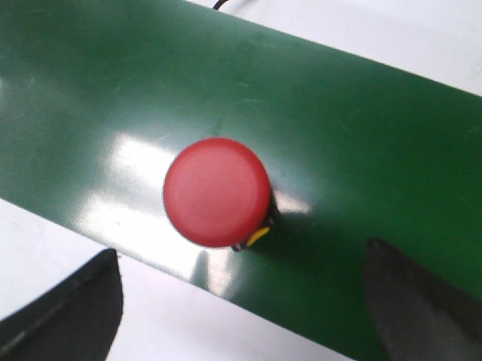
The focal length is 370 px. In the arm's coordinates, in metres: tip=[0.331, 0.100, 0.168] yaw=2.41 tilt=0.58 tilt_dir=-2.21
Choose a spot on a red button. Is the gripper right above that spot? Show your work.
Red button: pixel (216, 184)
Where the gripper would land: (256, 265)
Error right in the picture ≈ -0.008 m
Error up in the picture ≈ 0.025 m
Picture right, in the arm's axes = (cos(yaw), sin(yaw)) = (cos(2.41), sin(2.41)) = (-0.744, 0.668)
Picture up, in the arm's axes = (-sin(yaw), cos(yaw)) = (-0.668, -0.744)
Move = error right × picture right + error up × picture up = -0.008 × (-0.744, 0.668) + 0.025 × (-0.668, -0.744) = (-0.011, -0.024) m
New position = tip + move = (0.331, 0.100) + (-0.011, -0.024) = (0.320, 0.076) m
Distance to move = √((-0.011)² + (-0.024)²) = 0.026 m
Lined up (within 0.02 m)? 0.026 ≥ 0.02, so no
